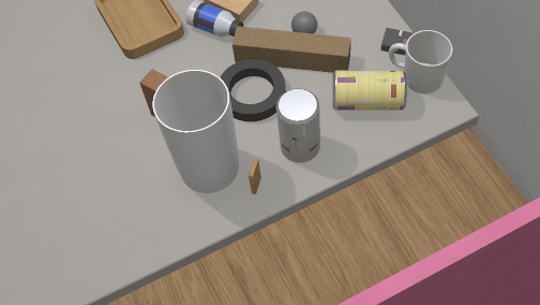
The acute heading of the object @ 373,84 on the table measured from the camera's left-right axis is 3°.
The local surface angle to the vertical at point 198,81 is 0°.
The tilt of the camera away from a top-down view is 31°.
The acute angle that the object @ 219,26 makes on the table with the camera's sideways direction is 28°.
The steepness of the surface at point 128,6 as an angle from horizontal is 0°.
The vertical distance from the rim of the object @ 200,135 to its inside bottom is 18.7 centimeters.
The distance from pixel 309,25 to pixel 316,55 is 7.4 centimeters.
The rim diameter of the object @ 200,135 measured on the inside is 10.3 centimeters.
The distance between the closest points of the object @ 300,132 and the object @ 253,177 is 5.2 centimeters.
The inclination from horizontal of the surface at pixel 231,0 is 0°.
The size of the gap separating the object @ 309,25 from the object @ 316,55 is 1.7 centimeters.
